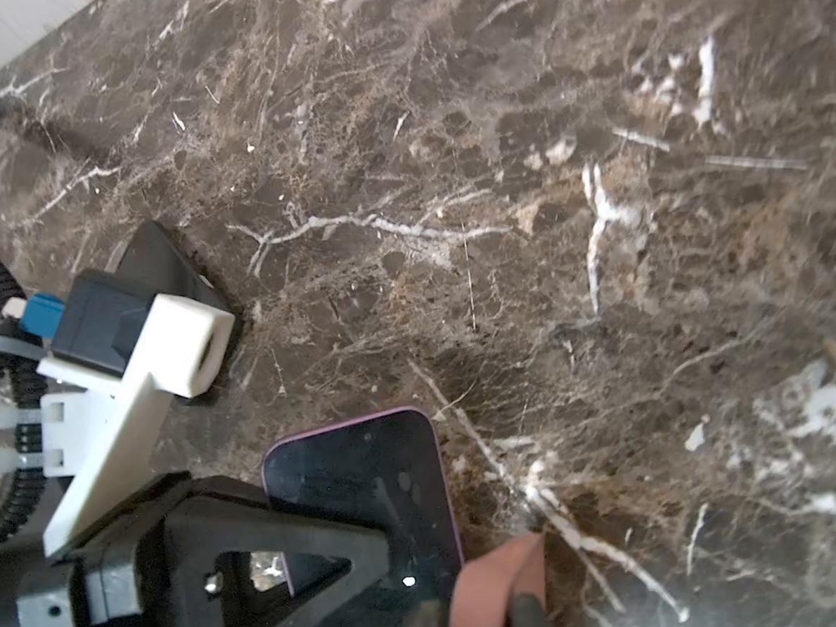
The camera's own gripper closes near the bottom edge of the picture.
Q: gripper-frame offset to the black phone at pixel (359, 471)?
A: left 4.8 cm; down 4.8 cm; forward 10.0 cm
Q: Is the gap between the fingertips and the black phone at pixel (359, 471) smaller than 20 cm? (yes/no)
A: yes
